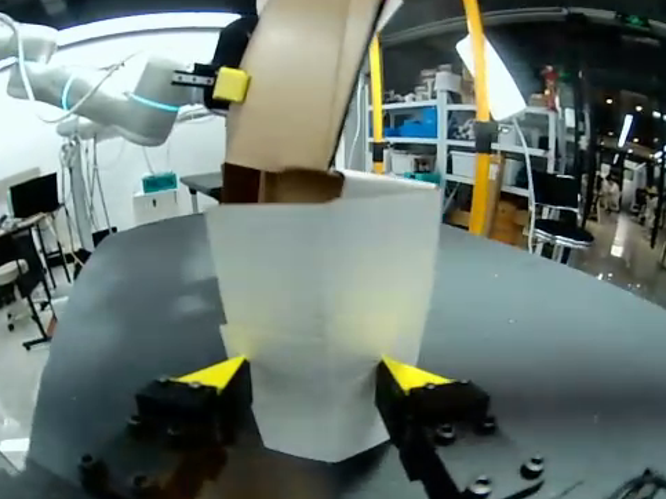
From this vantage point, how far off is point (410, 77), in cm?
314.2
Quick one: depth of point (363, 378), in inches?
4.1
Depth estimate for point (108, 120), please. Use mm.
346
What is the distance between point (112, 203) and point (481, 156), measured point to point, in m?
3.041
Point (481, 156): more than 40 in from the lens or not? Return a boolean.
False
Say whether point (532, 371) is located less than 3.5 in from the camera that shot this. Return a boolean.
False
